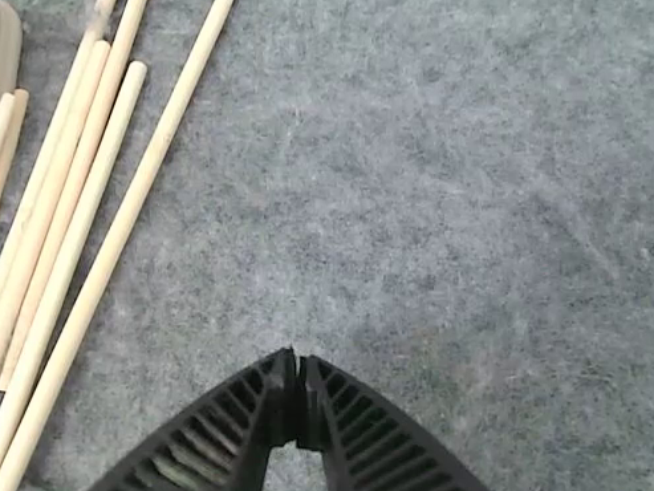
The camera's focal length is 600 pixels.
depth reading for point [427, 194]: 18.1 cm
distance from camera to point [120, 45]: 20.6 cm
point [415, 11] range from camera: 20.7 cm
point [66, 171] depth (from camera): 18.8 cm
depth to point [89, 274]: 17.5 cm
